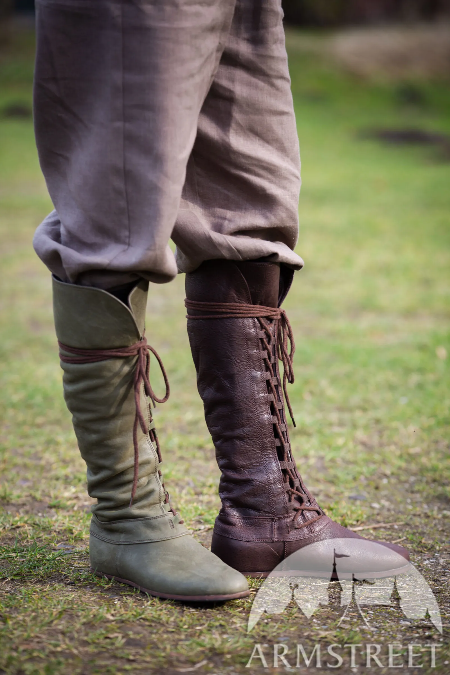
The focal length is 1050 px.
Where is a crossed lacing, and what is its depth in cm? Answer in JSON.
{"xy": [285, 356], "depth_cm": 141.1}
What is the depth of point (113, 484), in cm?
128.5
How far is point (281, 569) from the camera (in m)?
1.338
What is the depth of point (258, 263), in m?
1.342
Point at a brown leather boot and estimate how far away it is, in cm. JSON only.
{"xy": [254, 416], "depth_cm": 134.3}
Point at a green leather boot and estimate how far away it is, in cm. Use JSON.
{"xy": [126, 451], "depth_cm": 127.3}
